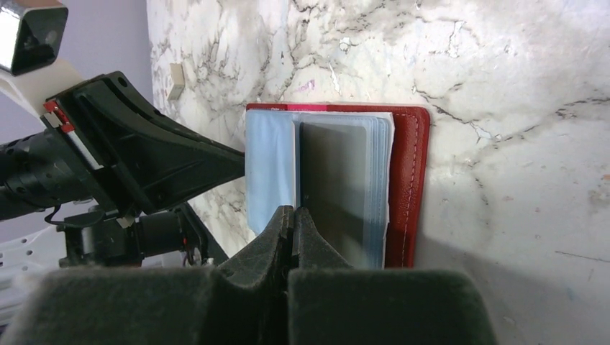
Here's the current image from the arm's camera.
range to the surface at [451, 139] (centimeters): 11.4
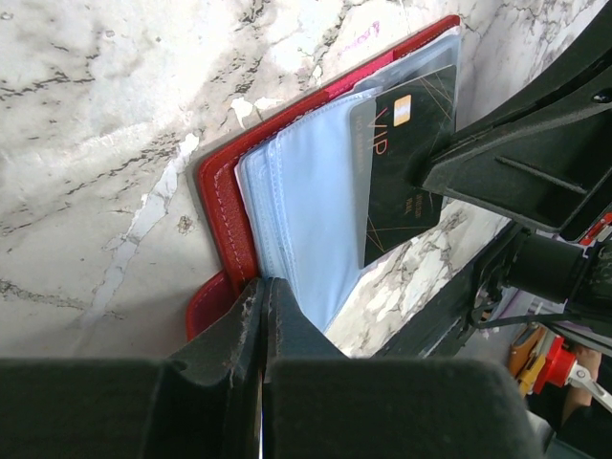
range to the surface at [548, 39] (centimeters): 32.5
